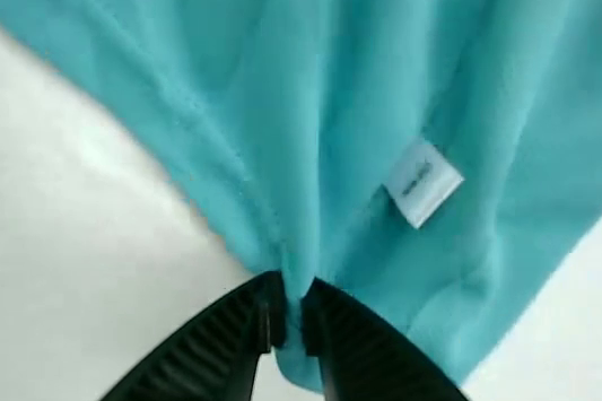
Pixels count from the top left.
1. How wide does the hand have to open to take the white tag at pixel x=424, y=183? I need it in mm.
17 mm
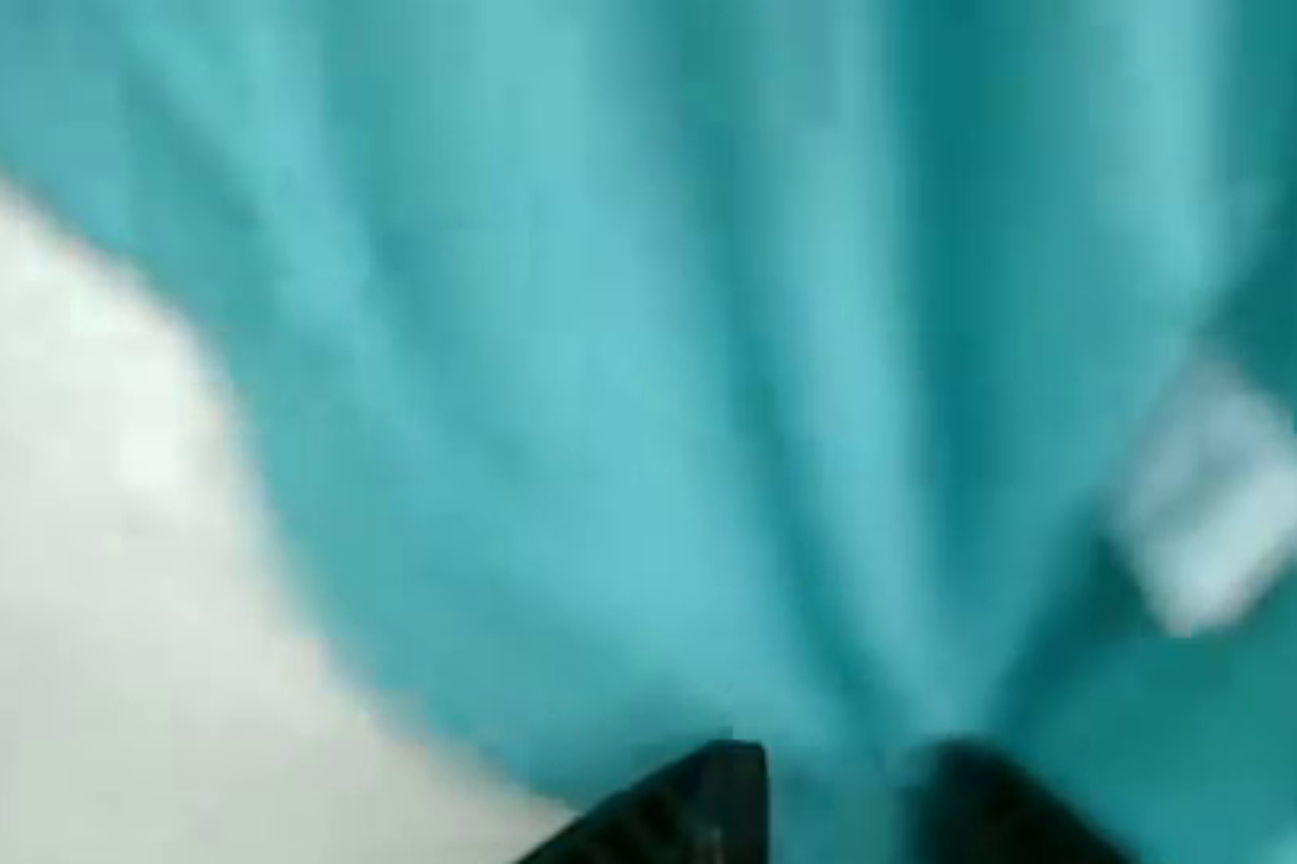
2. How wide does the hand have to open to take the small white tag at pixel x=1215, y=508? I need it in mm.
19 mm
